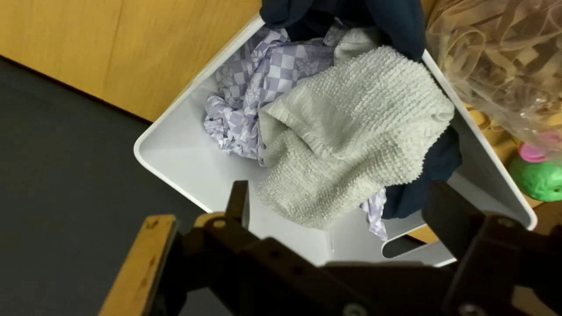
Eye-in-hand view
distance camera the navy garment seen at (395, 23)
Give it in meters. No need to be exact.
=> 0.24 meters.
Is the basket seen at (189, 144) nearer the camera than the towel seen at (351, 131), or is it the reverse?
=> The towel.
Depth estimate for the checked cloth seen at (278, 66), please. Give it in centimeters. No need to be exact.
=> 35 centimeters.
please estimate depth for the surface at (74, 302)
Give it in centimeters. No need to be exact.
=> 34 centimeters.
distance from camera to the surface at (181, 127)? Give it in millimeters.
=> 429 millimeters.
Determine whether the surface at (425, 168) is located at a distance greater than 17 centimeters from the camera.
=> Yes.
